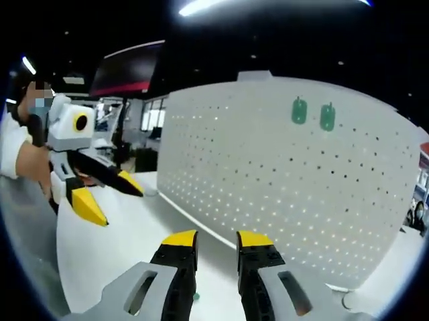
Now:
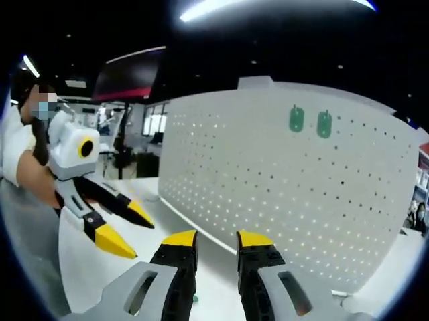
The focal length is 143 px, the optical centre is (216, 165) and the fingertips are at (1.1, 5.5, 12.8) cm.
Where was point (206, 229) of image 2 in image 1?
[205, 223]
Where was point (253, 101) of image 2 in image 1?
[254, 93]
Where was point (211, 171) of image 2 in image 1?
[211, 164]
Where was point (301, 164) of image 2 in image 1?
[303, 157]
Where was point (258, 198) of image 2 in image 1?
[260, 192]
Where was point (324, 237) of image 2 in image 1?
[326, 232]
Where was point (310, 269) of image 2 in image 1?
[312, 264]
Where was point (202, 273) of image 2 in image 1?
[201, 268]
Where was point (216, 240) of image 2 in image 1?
[215, 235]
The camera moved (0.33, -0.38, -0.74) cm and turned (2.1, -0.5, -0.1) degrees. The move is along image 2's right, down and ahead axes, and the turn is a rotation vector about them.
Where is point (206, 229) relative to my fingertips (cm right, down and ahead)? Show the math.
Match in image 1: (205, 223)
Lens distortion: small
Without the rotation = (205, 223) rotated by (-2.1, 0.5, 0.1) degrees = (206, 229)
Parallax in x = 206 - 206 = 0 px, too small to triangulate
Depth by eye ≈ 35.1 cm
Right of the camera ≈ -2.9 cm
Down from the camera ≈ 16.9 cm
Offset = (right, down, depth) - fingertips = (-2.9, 16.9, 35.1) - (1.1, 5.5, 12.8) = (-4.0, 11.4, 22.3) cm
Would the fingertips close on that exact spot? no
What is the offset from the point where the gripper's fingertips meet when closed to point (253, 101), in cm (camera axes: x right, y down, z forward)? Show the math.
Match in image 1: (254, 93)
Lens distortion: too large to triangulate
Depth by eye ≈ 26.0 cm
Right of the camera ≈ 7.4 cm
Down from the camera ≈ -12.9 cm
Offset = (right, down, depth) - fingertips = (7.4, -12.9, 26.0) - (1.1, 5.5, 12.8) = (6.3, -18.4, 13.2) cm
Would the fingertips close on that exact spot? no
